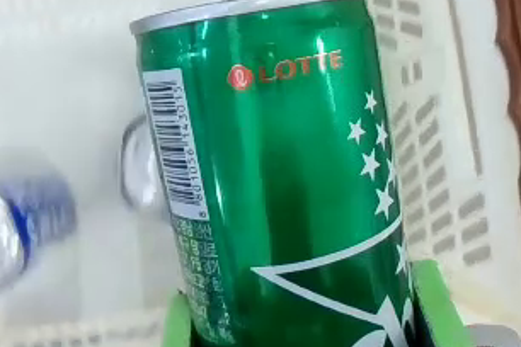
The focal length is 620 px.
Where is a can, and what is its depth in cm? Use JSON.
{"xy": [261, 84], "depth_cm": 10.6}
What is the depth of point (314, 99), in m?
0.108
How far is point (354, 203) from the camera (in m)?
0.112
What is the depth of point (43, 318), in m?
0.365
